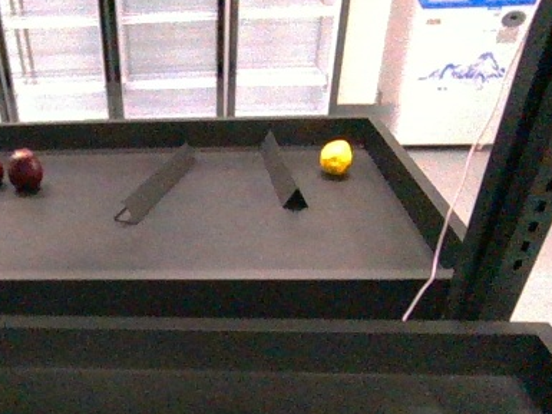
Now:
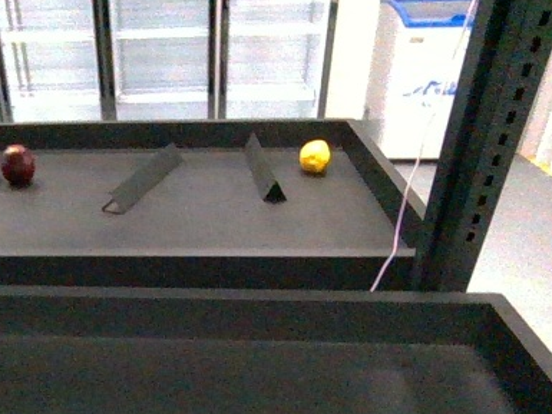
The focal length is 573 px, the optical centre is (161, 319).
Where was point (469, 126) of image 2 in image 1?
[521, 147]
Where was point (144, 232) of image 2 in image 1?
[160, 245]
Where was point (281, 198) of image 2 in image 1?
[303, 205]
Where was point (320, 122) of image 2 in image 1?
[340, 118]
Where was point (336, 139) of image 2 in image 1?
[357, 138]
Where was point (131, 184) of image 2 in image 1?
[144, 190]
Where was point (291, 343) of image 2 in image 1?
[322, 374]
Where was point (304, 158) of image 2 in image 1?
[325, 159]
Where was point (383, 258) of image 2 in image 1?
[420, 281]
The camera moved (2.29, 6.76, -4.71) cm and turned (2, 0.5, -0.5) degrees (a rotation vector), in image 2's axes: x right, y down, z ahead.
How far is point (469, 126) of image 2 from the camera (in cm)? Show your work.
In image 1: (521, 147)
Lens distortion: small
Corrected for the turn = (521, 147) rotated by (-2, -0.5, 0.5) degrees = (512, 173)
Shift in y = 173 - 126 = 47 px
Pixels from centre = 173 - 319 = -146 px
Depth = (focal length * move down - pixels from centre * move ahead) / shift = (573 * 6.76 - (-146) * (-4.71)) / 47 = (3873.48 - 687.66) / 47 = 3185.82 / 47 = 67.8 cm
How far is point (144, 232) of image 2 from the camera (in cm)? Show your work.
In image 1: (160, 245)
Lens distortion: small
Corrected for the turn = (160, 245) rotated by (-2, -0.5, 0.5) degrees = (156, 265)
Shift in y = 265 - 232 = 33 px
Pixels from centre = 265 - 319 = -54 px
Depth = (focal length * move down - pixels from centre * move ahead) / shift = (573 * 6.76 - (-54) * (-4.71)) / 33 = (3873.48 - 254.34) / 33 = 3619.14 / 33 = 109.7 cm
